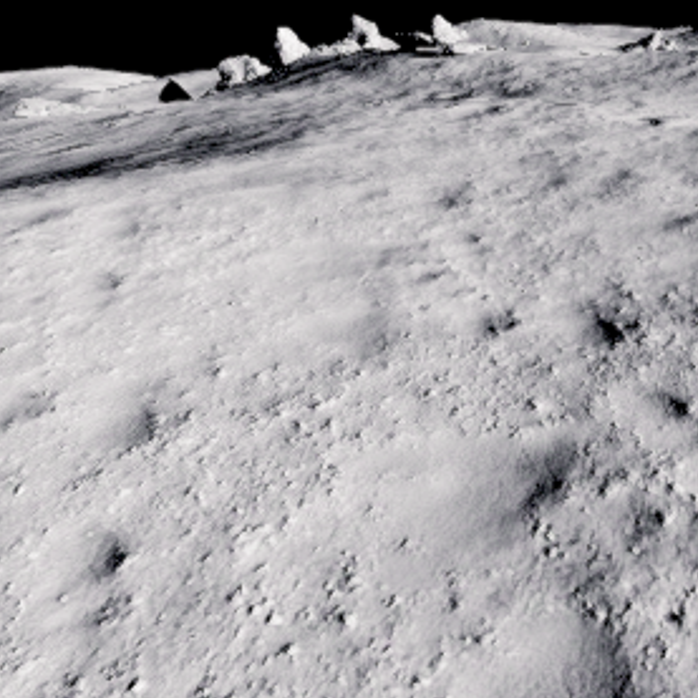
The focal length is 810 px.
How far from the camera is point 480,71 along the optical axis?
3140 cm

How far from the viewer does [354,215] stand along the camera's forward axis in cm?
1047

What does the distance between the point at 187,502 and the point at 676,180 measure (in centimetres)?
912

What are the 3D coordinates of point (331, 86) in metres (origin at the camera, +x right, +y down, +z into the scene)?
(-0.66, -10.59, 31.58)

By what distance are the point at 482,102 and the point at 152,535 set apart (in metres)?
20.8

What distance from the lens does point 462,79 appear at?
1185 inches

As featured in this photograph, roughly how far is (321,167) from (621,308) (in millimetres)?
6637

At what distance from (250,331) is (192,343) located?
0.53 m

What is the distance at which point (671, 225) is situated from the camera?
9694 mm

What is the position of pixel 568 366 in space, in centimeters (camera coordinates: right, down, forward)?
(191, 13, 686)

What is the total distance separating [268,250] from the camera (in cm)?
956

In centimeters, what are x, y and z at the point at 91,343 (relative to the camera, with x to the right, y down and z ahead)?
(-232, -11, 789)

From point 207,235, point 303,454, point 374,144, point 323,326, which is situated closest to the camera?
point 303,454

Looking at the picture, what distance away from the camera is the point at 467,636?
180 inches

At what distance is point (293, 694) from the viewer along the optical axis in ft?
14.7

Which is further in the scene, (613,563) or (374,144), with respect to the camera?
(374,144)

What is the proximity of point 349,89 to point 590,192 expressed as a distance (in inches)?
833

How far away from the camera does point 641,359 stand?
6823mm

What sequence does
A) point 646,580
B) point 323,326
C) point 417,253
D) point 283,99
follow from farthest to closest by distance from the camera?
point 283,99 > point 417,253 > point 323,326 > point 646,580

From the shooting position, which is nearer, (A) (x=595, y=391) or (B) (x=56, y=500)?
(B) (x=56, y=500)

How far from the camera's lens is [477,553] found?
200 inches

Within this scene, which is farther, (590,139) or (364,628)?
(590,139)

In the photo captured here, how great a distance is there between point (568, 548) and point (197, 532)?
7.69 feet
